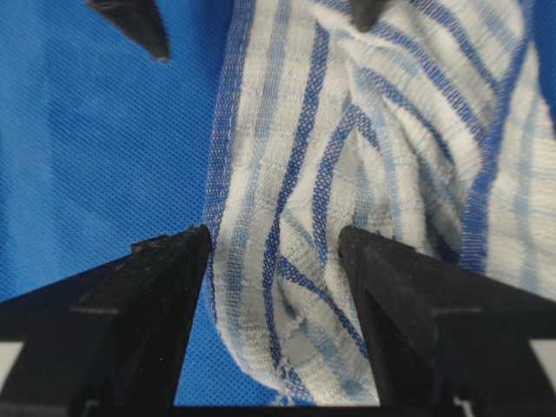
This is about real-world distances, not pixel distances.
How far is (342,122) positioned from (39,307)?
0.116 m

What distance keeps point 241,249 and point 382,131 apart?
2.19 inches

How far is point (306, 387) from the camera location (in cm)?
16.8

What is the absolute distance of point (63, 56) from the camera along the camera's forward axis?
189 millimetres

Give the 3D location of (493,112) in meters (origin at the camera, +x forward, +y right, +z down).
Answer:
(0.166, 0.064, -0.031)

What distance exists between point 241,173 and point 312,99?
33 millimetres

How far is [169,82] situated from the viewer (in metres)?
0.188

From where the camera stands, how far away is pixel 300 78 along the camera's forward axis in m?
0.180

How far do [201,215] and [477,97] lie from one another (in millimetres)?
92

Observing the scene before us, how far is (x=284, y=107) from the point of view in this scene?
180mm

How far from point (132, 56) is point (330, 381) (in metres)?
0.123

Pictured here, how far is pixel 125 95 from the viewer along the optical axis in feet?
0.617

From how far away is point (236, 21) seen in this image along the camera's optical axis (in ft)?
0.606

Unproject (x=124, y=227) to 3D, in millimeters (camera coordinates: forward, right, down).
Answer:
(185, -49, 4)

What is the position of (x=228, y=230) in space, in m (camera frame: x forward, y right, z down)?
(0.174, -0.014, 0.004)

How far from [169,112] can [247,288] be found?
2.56 inches

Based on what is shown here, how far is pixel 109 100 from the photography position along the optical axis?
0.618 feet

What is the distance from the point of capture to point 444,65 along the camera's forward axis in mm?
168
